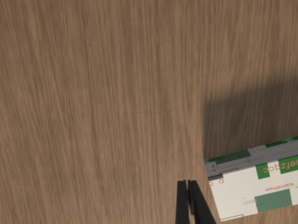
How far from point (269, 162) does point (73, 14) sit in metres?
0.187

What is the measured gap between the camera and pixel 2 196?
256 mm

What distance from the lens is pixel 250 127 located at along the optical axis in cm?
21.4

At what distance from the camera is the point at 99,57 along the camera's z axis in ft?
0.674

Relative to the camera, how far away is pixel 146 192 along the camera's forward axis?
24.3 centimetres

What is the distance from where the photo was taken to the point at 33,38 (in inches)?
8.06

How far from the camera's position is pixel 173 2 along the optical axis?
7.40 inches

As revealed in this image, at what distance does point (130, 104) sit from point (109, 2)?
79 mm

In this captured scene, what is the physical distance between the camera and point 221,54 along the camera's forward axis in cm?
19.7

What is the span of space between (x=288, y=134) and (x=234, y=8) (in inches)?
4.49

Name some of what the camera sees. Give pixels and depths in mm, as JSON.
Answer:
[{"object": "box", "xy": [268, 177], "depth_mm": 197}]

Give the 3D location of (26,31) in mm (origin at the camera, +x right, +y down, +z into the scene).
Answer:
(-94, -62, 203)

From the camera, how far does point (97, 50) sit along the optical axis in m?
0.204

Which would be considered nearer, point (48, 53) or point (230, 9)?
point (230, 9)

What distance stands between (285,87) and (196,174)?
0.105 meters

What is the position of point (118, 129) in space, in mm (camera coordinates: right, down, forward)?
(-26, 15, 224)
